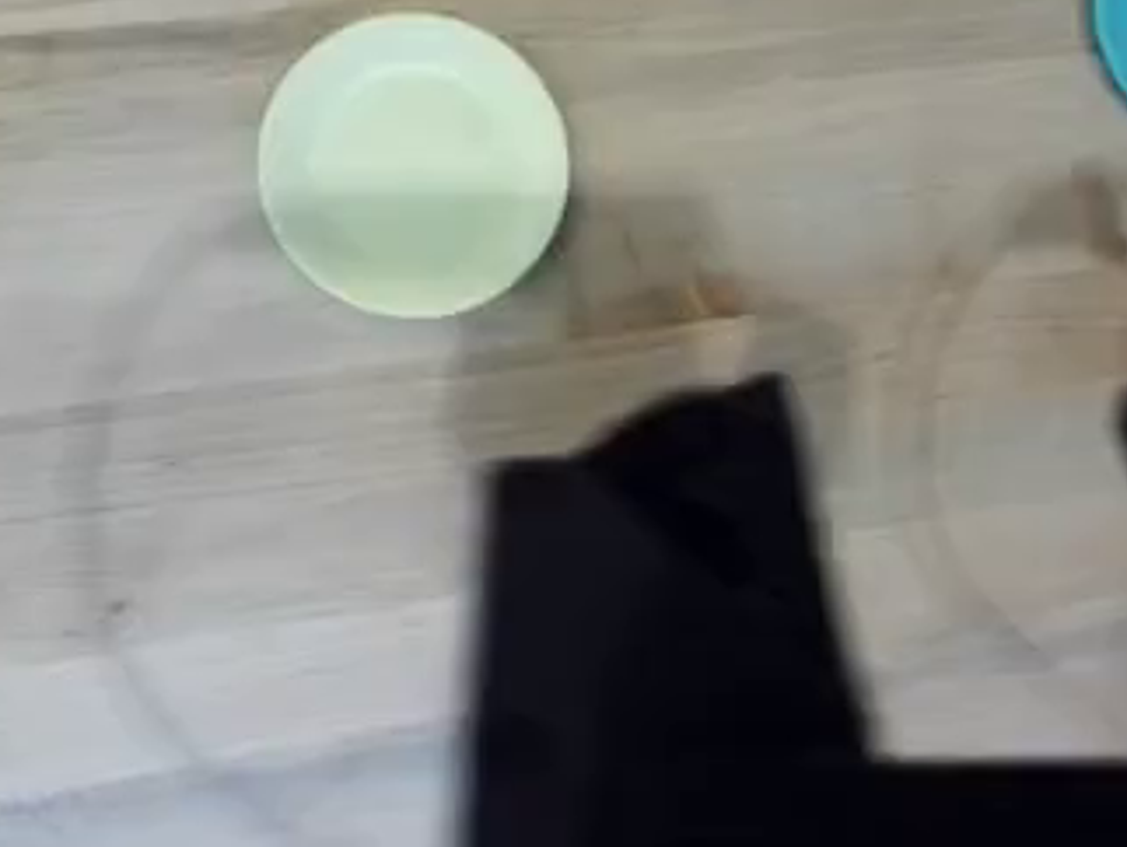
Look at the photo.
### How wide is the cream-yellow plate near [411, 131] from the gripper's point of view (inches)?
Around 4.5 inches, I'd say.

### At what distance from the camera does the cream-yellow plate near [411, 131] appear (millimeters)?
Somewhere near 486 millimeters.

